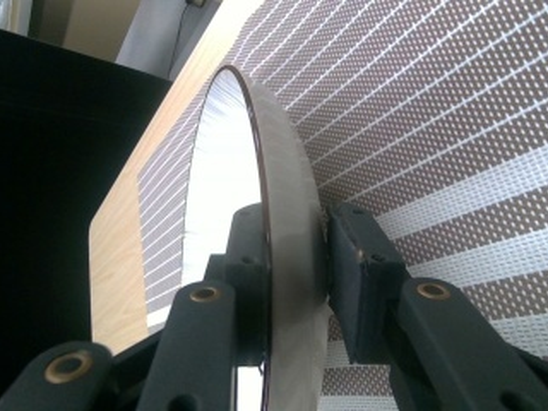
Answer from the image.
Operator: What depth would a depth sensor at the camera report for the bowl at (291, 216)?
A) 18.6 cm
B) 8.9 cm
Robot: B) 8.9 cm
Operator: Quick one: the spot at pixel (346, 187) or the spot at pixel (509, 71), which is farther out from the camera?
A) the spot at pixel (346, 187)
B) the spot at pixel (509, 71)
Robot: A) the spot at pixel (346, 187)
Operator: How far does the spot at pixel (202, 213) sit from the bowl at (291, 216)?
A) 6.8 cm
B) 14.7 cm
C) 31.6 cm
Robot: B) 14.7 cm
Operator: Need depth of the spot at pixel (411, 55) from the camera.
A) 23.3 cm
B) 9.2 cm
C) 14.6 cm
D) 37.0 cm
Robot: C) 14.6 cm
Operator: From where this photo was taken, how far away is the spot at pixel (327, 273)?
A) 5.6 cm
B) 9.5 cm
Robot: B) 9.5 cm
